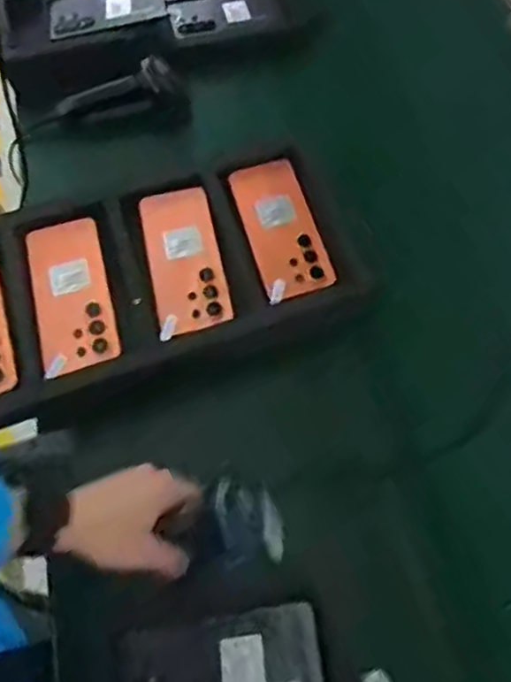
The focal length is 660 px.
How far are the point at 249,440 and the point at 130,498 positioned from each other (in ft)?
0.594

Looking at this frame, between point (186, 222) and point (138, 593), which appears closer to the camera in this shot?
point (138, 593)

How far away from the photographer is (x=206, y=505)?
0.597m

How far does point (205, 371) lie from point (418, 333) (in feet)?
0.776

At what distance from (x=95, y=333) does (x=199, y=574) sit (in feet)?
0.803

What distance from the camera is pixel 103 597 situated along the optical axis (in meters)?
0.649

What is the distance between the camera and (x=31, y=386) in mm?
671

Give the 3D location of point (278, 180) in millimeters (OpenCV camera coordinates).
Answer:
(26, -191, 755)

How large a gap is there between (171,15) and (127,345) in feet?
1.746

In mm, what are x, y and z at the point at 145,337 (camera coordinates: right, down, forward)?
(-113, -9, 693)

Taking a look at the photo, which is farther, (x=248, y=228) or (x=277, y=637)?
(x=248, y=228)

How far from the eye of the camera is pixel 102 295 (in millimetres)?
706

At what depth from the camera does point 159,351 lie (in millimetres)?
687

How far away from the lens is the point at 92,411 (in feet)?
2.208

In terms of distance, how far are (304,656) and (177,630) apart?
0.368 feet

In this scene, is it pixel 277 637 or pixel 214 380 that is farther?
pixel 214 380

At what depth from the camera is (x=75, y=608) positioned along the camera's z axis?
0.641 meters

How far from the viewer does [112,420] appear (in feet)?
2.240

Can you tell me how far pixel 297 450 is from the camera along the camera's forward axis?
2.416ft

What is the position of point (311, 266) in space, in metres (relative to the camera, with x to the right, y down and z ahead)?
(0.061, -0.086, 0.725)
